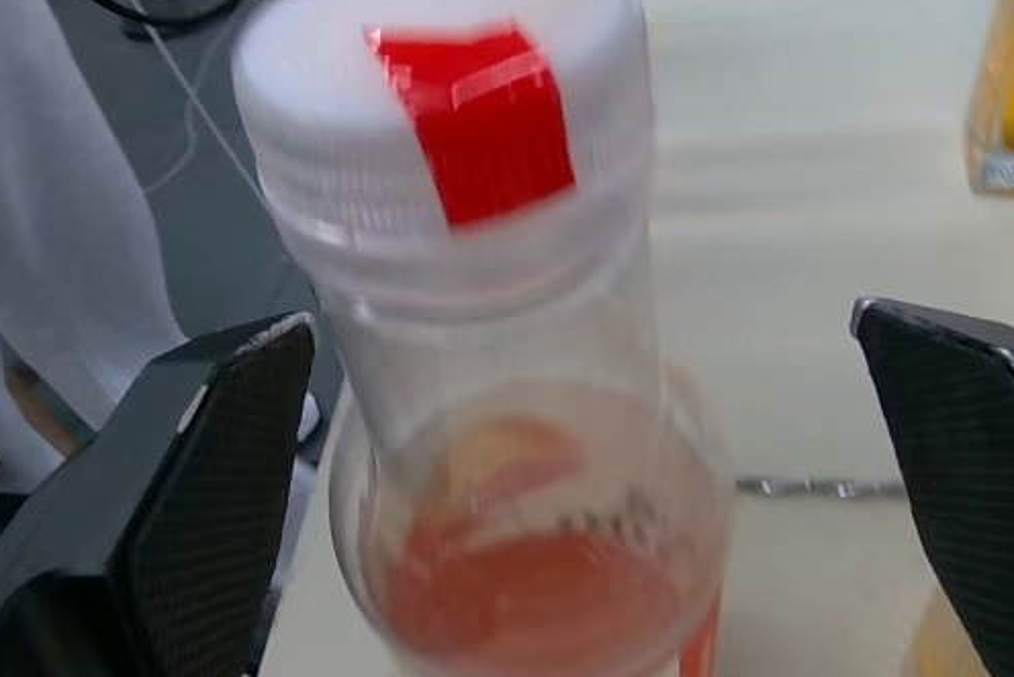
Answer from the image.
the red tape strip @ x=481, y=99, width 1.1 cm
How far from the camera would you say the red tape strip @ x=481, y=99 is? 5.8 cm
